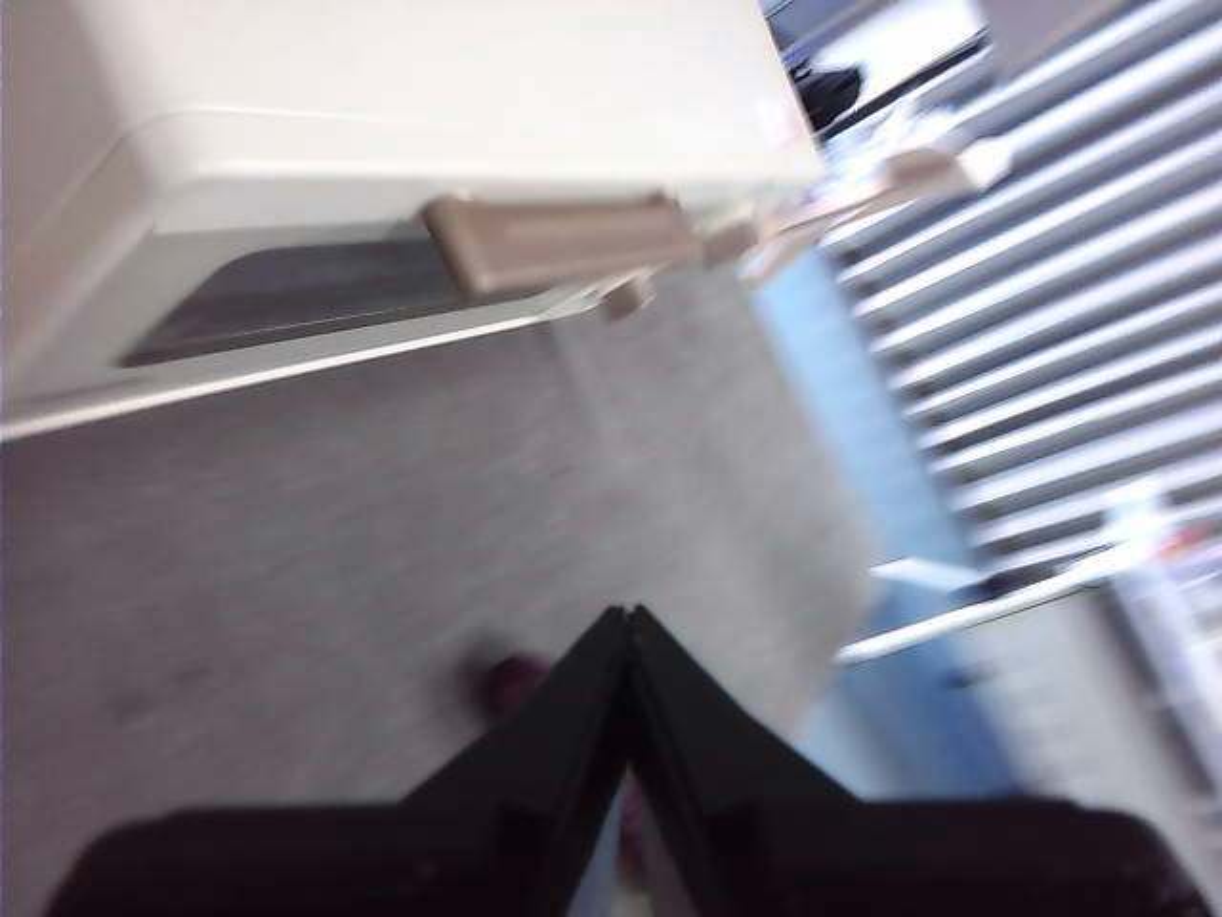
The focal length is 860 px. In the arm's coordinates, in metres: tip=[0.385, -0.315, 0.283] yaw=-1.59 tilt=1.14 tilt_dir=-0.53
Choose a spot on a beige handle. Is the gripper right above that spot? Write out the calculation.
Beige handle: pixel (564, 237)
Where the gripper would land: (32, 852)
Offset right in the image ~ 0.040 m
Offset up in the image ~ 0.162 m
Image right, in the arm's axes = (cos(yaw), sin(yaw)) = (cos(-1.59), sin(-1.59)) = (-0.019, -1.000)
Image up, in the arm's axes = (-sin(yaw), cos(yaw)) = (1.000, -0.019)
Move = offset right * image right + offset up * image up = 0.040 * (-0.019, -1.000) + 0.162 * (1.000, -0.019) = (0.161, -0.043) m
New position = tip + move = (0.385, -0.315) + (0.161, -0.043) = (0.546, -0.358) m
Distance to move = sqrt(0.161**2 + (-0.043)**2) = 0.167 m
Lined up (within 0.02 m)? 0.167 >= 0.02, so no
